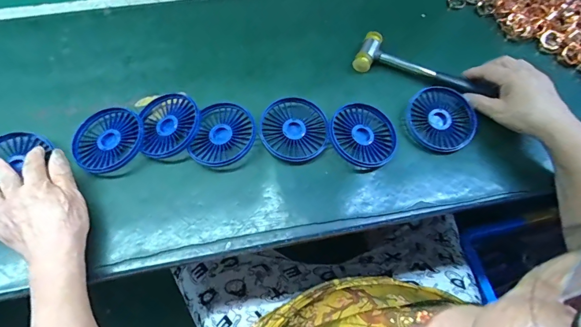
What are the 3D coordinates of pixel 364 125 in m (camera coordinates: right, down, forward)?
(0.093, -0.048, 0.433)

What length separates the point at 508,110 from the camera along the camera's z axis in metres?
0.40

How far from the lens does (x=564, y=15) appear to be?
52.9cm

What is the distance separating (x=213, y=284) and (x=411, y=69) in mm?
440

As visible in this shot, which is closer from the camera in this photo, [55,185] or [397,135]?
[55,185]

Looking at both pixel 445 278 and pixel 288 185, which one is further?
pixel 445 278

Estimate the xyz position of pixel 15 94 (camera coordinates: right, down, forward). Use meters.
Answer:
(-0.371, -0.093, 0.462)

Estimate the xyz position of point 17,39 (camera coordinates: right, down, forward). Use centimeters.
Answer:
(-39.3, -18.0, 49.4)

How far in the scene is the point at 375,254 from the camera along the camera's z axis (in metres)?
0.62

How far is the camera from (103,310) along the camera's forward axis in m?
0.97

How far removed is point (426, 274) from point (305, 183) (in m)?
0.30

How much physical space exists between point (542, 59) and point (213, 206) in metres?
0.52

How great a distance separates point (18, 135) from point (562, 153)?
2.081 feet

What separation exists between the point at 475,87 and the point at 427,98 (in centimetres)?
6.7

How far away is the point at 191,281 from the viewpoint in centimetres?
56.2

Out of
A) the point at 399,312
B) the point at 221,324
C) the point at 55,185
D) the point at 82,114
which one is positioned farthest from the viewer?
the point at 221,324

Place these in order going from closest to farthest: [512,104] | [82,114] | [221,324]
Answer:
[512,104] → [82,114] → [221,324]

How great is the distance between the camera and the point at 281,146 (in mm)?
428

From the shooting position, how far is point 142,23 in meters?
0.51

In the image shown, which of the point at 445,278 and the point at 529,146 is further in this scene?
the point at 445,278

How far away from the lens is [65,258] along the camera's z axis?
0.33 meters

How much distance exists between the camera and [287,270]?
0.57 m

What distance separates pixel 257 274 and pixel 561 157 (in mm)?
441
